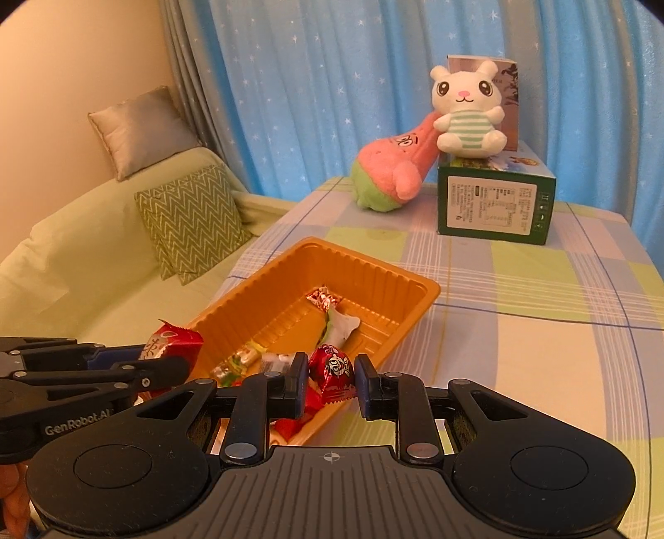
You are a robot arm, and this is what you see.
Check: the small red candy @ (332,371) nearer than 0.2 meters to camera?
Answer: Yes
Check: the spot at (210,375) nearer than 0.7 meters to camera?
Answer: Yes
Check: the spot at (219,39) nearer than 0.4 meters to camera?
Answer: No
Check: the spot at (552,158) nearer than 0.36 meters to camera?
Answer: No
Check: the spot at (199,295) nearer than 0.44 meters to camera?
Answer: No
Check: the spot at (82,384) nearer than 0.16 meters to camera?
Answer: Yes
